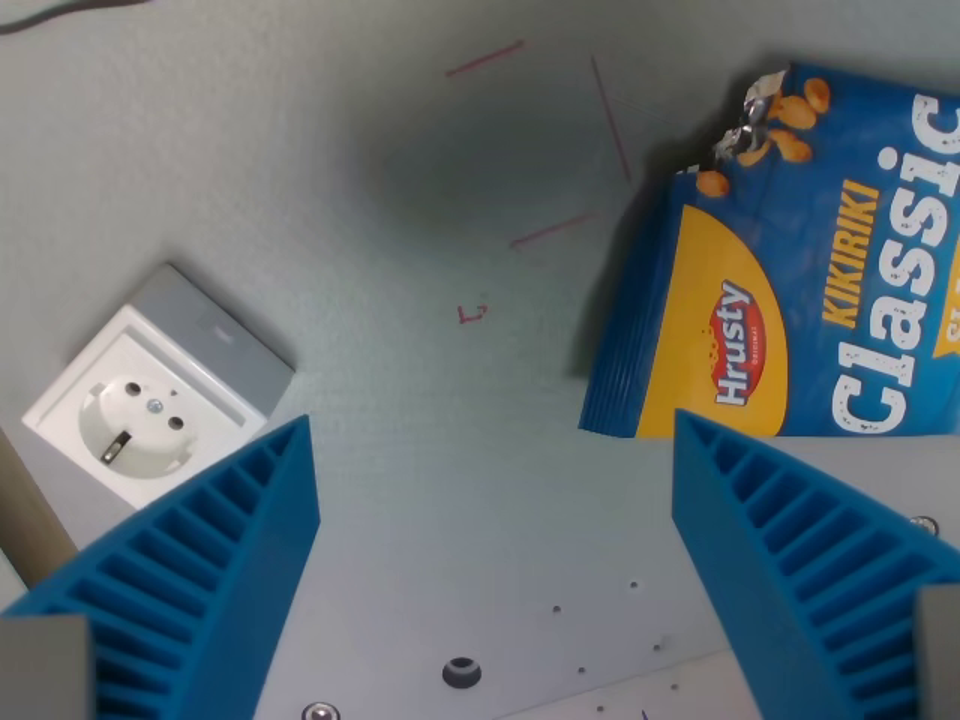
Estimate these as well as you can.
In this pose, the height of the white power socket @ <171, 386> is 4.1 cm.
